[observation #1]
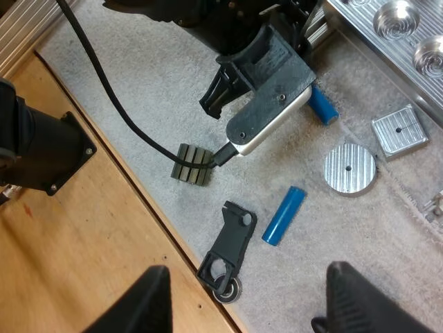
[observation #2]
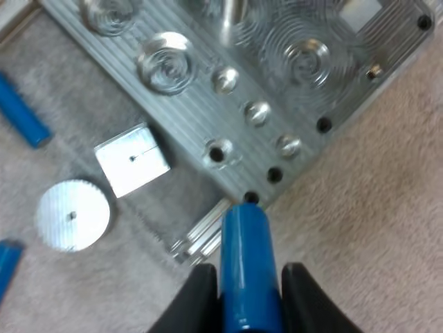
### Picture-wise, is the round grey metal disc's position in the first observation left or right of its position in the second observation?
right

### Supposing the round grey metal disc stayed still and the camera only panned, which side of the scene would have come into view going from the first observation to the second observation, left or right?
right

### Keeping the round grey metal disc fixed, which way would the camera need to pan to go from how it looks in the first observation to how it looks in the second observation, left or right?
right

